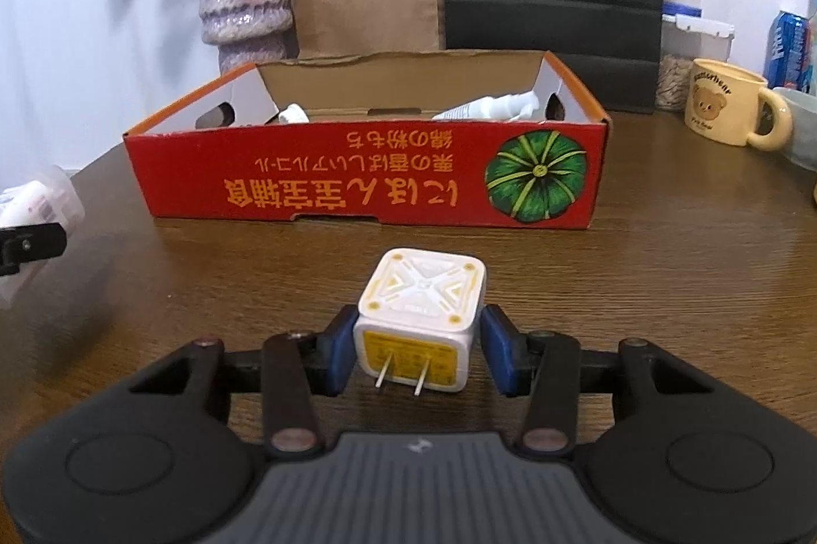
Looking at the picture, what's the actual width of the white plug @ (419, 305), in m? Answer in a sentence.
My estimate is 0.035 m.
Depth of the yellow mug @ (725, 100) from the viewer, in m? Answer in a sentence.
The yellow mug @ (725, 100) sits about 0.355 m away.
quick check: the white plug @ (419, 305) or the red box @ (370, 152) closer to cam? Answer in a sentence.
It looks like the white plug is nearer.
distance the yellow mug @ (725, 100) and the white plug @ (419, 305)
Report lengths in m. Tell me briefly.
Roughly 0.419 m.
